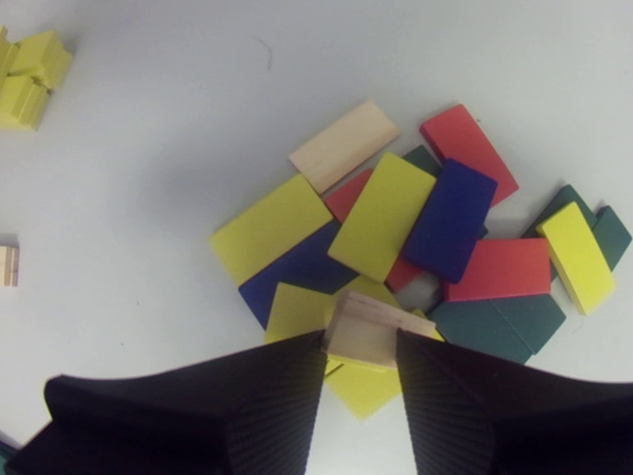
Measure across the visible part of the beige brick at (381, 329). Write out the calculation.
Physical size: about 2.2 cm
Endpoints: (369, 364), (390, 305)
Apparent size = sqrt((390 - 369)^2 + (364 - 305)^2) = 63 px
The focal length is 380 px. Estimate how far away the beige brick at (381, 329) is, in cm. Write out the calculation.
Depth = focal length * physical size / apparent size = 380 * 2.2 / 63 = 13.3 cm
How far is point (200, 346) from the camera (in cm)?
12.6
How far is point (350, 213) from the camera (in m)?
0.127
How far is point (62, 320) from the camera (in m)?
0.121
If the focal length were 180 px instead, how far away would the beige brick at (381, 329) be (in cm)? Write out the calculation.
Depth = focal length * physical size / apparent size = 180 * 2.2 / 63 = 6.3 cm
